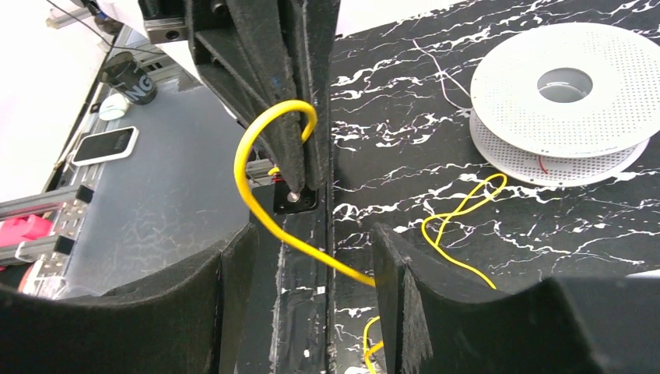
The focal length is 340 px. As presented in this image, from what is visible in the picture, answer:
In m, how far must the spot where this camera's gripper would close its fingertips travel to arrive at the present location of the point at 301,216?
0.345

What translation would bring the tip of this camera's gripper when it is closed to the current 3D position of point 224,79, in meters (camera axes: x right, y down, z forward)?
(-0.042, -0.070, 0.009)

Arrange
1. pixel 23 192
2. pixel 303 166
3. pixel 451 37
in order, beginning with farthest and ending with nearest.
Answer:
pixel 23 192 → pixel 451 37 → pixel 303 166

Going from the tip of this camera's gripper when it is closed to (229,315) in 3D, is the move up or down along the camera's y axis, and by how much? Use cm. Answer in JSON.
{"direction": "down", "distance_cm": 2.2}

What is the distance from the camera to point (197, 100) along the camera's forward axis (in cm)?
71.3

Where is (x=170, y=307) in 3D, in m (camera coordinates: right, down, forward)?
(-0.032, 0.023, 0.066)

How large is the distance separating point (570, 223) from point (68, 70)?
9.290 ft

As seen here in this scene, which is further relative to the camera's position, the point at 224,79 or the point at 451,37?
the point at 451,37

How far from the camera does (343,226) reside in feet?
1.516

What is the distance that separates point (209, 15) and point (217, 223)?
17.24 inches

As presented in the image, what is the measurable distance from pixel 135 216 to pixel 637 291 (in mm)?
693

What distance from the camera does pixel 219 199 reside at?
560 millimetres

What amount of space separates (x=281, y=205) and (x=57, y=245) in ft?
1.447

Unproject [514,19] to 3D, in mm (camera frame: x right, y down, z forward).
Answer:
(295, -272, 534)

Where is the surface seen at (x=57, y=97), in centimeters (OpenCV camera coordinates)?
(-172.0, -58.8, 209.9)

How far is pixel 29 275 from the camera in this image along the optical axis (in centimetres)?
62.3

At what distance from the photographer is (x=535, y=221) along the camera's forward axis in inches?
15.15

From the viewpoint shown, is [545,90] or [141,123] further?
[141,123]

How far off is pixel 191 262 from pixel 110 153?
0.742m

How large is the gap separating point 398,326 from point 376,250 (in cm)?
4.2

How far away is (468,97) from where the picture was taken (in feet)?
1.619

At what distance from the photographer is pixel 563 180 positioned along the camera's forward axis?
0.393 m

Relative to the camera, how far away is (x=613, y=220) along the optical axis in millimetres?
360

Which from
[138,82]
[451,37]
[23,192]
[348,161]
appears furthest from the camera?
[23,192]

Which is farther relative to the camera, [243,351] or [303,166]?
[243,351]

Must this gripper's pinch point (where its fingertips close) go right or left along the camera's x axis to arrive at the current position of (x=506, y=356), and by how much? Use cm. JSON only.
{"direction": "right", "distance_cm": 3.2}

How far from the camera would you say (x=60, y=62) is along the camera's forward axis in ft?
7.063
